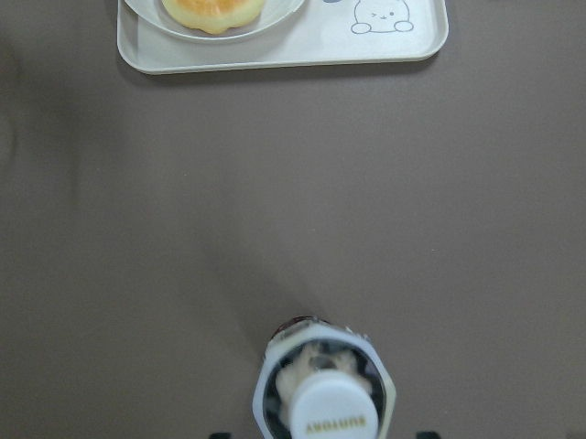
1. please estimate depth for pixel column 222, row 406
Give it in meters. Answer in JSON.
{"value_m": 0.339}
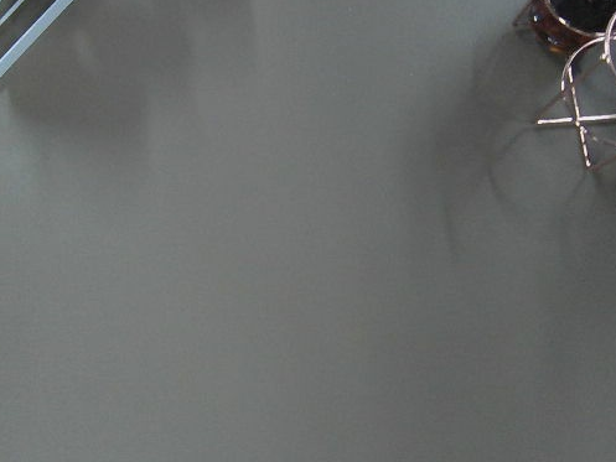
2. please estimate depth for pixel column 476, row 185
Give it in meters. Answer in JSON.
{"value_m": 0.473}
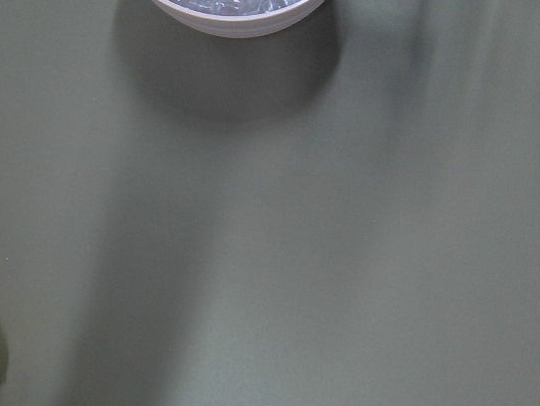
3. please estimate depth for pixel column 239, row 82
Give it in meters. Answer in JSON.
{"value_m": 0.415}
